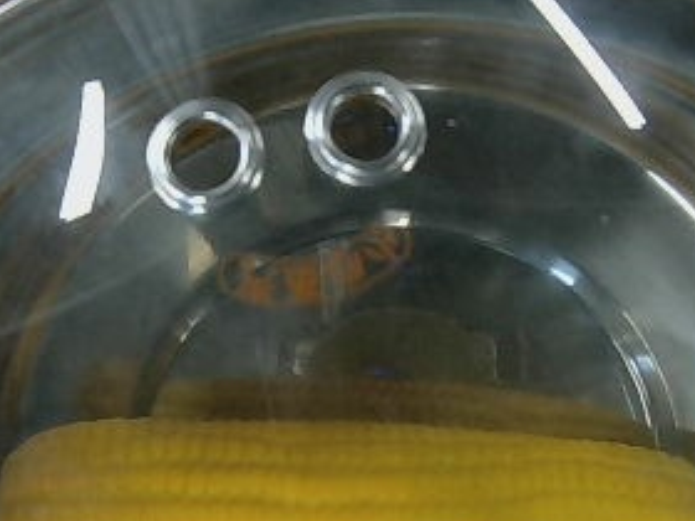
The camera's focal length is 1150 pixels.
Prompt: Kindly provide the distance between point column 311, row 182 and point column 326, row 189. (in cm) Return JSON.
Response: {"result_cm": 0.4}

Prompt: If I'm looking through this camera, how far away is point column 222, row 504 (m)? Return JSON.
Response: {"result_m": 0.227}

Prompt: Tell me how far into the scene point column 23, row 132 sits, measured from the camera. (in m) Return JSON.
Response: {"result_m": 0.202}

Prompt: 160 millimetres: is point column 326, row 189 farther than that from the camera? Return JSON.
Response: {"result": true}

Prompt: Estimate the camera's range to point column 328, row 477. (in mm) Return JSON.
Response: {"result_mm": 230}

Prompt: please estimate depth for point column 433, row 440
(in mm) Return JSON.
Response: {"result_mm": 236}

